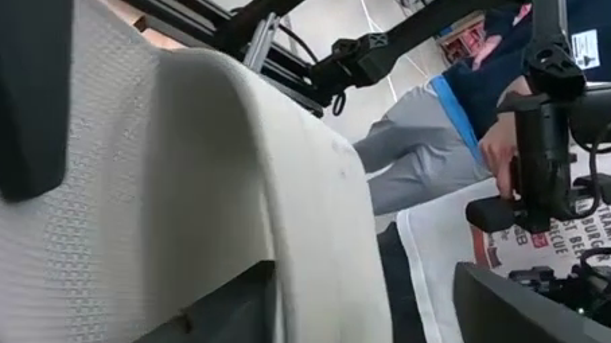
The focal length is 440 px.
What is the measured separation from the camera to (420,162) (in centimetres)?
133.6

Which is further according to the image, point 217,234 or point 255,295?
point 217,234

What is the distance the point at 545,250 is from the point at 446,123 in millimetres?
614

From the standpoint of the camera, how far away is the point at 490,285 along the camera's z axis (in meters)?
0.085

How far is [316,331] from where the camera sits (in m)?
0.093

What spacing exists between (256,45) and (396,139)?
2.707 feet

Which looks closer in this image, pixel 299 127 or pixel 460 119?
pixel 299 127

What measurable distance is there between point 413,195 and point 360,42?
68.0cm

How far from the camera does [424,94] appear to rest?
1.352m

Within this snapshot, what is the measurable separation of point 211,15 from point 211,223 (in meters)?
0.599

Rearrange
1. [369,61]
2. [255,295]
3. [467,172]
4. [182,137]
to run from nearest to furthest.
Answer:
1. [255,295]
2. [182,137]
3. [369,61]
4. [467,172]

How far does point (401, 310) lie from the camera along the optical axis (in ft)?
2.862

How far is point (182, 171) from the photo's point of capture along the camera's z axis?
11.9cm

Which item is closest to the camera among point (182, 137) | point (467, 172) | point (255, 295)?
point (255, 295)

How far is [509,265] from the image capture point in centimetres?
74.7

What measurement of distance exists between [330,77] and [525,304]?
761mm

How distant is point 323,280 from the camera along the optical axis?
10.0 cm

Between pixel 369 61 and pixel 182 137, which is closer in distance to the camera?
pixel 182 137

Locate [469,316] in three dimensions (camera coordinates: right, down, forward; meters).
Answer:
(0.036, 0.032, 0.092)

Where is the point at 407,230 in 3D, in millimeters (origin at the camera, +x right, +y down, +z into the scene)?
(217, 126, 910)

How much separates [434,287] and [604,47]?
0.861m

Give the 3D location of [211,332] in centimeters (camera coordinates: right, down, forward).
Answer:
(-1.5, 2.5, 6.7)

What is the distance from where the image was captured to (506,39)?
1.282 m
